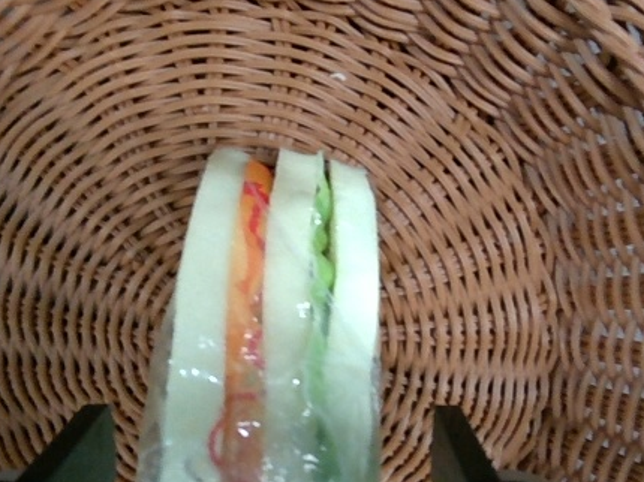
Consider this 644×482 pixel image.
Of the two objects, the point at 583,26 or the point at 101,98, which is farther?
the point at 101,98

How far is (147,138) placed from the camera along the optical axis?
0.598ft

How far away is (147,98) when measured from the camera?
0.595 ft

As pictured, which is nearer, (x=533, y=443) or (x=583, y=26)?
(x=583, y=26)

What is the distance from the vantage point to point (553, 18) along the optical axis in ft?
0.480

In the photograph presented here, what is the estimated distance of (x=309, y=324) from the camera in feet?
0.458

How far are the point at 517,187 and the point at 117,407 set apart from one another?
0.151 metres

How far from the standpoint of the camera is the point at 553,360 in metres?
0.193

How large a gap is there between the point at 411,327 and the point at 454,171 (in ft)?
0.170

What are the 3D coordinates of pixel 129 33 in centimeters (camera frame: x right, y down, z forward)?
(-6.0, -6.5, 18.0)

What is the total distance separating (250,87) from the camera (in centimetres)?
18.0

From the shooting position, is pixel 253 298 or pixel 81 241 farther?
pixel 81 241

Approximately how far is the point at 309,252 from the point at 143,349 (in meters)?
0.078

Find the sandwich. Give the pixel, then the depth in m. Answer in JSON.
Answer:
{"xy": [271, 391], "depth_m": 0.129}

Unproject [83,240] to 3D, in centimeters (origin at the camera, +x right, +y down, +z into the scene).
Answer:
(-7.7, 0.0, 18.8)

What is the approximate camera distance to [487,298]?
0.624ft

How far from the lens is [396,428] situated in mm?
196

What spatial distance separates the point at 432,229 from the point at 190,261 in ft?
0.260
